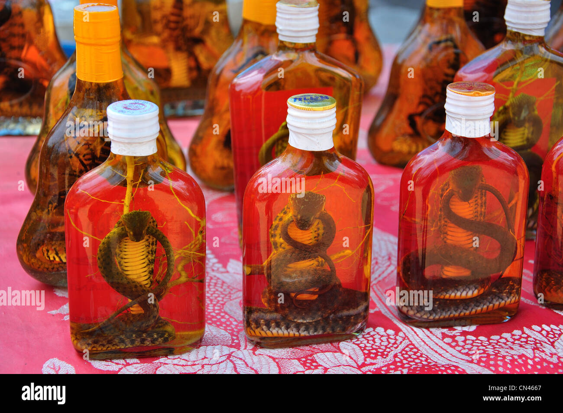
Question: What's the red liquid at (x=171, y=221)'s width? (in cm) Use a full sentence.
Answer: The red liquid at (x=171, y=221) has a width of 8.8 cm.

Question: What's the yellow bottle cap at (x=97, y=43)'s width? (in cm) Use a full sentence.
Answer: The yellow bottle cap at (x=97, y=43) has a width of 2.9 cm.

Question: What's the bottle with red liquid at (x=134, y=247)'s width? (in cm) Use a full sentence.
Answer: The bottle with red liquid at (x=134, y=247) has a width of 8.9 cm.

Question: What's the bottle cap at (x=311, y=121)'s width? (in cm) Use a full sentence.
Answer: The bottle cap at (x=311, y=121) has a width of 3.1 cm.

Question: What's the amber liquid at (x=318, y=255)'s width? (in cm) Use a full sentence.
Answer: The amber liquid at (x=318, y=255) has a width of 8.4 cm.

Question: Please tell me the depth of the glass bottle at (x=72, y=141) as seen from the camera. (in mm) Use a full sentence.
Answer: In this image, the depth of the glass bottle at (x=72, y=141) is roughly 820 mm.

